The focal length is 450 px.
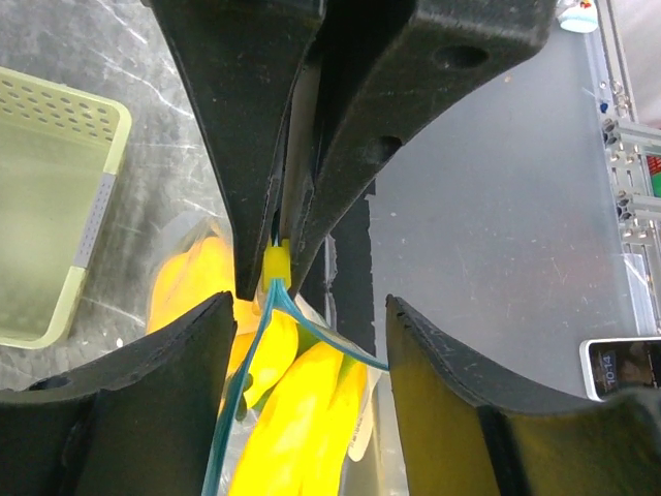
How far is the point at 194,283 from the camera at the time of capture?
237 millimetres

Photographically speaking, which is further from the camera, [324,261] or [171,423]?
[324,261]

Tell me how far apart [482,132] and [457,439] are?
59.1 cm

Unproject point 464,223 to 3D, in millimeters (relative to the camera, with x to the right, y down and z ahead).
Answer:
(165, -30, 553)

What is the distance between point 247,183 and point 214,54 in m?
0.038

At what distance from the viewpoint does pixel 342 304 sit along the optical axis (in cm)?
47.5

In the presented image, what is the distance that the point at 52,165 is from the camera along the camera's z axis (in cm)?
42.4

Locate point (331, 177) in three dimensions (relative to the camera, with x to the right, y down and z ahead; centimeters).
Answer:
(0.0, -1.6, 10.3)

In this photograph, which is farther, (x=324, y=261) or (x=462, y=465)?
(x=324, y=261)

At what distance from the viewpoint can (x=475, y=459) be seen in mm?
61

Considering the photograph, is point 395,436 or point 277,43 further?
point 395,436

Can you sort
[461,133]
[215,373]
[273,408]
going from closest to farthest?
[215,373], [273,408], [461,133]

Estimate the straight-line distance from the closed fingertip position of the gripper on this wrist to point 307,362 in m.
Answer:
0.115

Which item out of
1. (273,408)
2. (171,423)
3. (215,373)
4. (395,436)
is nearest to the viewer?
(171,423)

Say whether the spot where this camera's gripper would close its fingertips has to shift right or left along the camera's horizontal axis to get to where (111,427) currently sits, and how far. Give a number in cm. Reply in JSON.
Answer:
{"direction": "left", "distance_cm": 2.5}

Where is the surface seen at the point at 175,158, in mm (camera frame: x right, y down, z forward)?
(-162, -93, 463)

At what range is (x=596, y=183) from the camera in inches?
25.33

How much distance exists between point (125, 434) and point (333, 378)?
196 mm

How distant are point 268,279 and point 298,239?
0.017 metres

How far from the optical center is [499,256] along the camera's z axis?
1.828 ft

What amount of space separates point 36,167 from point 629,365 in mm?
714

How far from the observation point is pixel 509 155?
1.983 feet

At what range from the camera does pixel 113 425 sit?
66mm

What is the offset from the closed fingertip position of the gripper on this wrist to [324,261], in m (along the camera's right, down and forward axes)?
(0.001, -0.003, 0.333)

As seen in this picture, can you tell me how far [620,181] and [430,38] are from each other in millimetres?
730

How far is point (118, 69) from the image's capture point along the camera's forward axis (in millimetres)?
468

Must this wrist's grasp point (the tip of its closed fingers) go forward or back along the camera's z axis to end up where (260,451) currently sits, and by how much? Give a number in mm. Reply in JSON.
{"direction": "forward", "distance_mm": 77}
